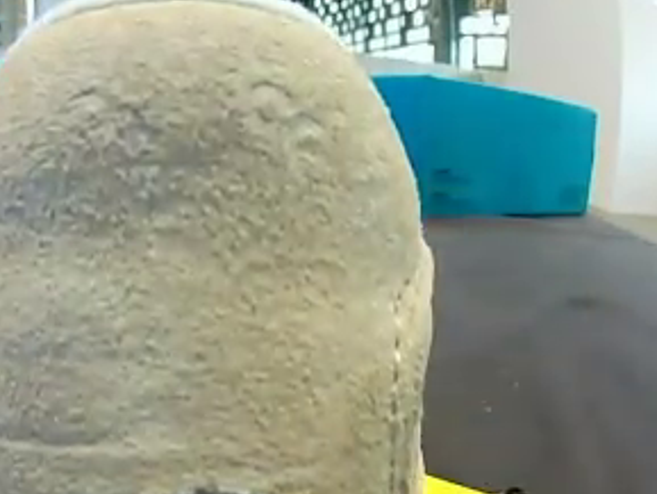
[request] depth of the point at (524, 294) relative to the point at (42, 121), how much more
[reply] 25.5 cm.
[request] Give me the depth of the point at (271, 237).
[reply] 5.3 cm.
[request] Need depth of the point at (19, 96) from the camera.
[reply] 4.7 cm.
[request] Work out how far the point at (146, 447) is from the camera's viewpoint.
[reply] 4.7 cm.
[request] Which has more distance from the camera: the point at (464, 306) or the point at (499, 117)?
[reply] The point at (499, 117).
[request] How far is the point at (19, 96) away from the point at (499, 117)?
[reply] 49.7 cm.
